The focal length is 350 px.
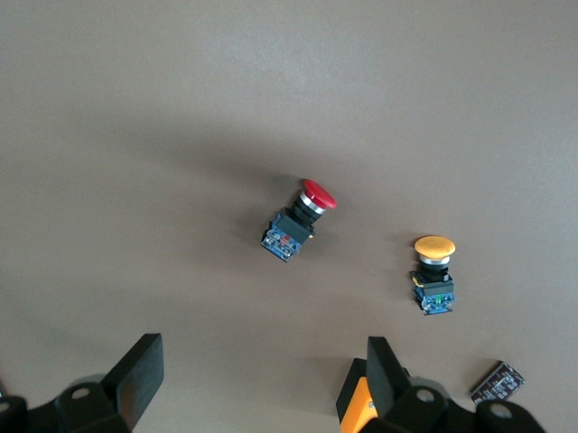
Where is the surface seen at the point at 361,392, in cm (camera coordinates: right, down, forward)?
(7.6, 19.0, 37.7)

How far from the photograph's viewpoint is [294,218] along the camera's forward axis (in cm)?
33.8

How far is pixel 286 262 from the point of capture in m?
0.38

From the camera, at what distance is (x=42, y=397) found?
16.30 inches

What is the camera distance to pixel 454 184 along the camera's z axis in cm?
35.9

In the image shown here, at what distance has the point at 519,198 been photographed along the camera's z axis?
36.8 centimetres

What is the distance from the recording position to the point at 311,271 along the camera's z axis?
15.02 inches

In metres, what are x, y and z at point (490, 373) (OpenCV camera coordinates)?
(0.251, 0.196, 0.435)

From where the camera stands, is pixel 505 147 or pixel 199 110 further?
pixel 505 147

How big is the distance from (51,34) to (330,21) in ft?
0.80

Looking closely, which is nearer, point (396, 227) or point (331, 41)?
point (331, 41)

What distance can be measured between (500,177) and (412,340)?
0.21m

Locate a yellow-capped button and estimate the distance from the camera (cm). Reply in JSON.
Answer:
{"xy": [433, 271], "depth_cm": 36.4}

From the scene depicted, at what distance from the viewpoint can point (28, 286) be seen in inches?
14.55

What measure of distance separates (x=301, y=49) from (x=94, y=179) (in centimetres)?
23.3

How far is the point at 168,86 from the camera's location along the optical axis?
0.32 metres

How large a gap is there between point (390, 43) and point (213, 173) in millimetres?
204

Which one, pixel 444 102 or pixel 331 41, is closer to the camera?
pixel 331 41
